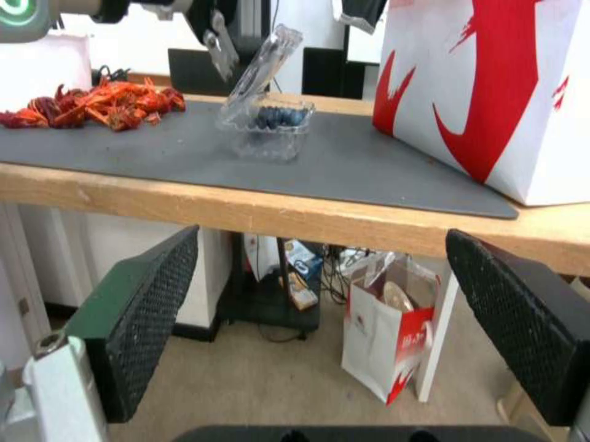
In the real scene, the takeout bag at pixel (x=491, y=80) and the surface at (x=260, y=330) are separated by 1122 millimeters, point to point.
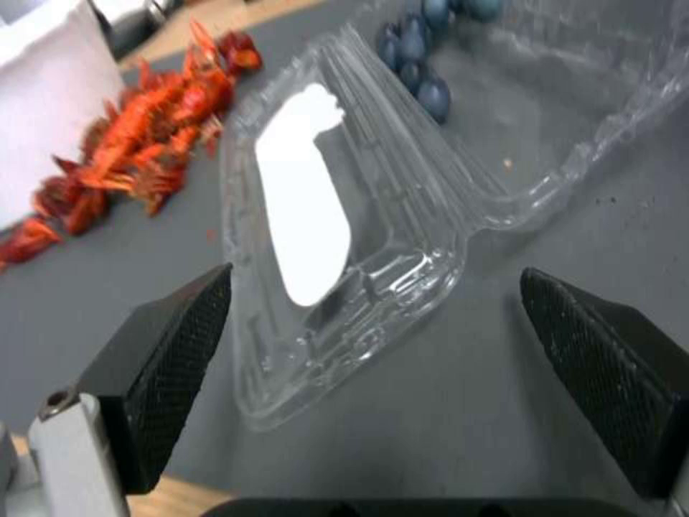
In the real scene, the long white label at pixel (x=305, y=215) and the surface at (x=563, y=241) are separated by 107 millimeters, point to point.
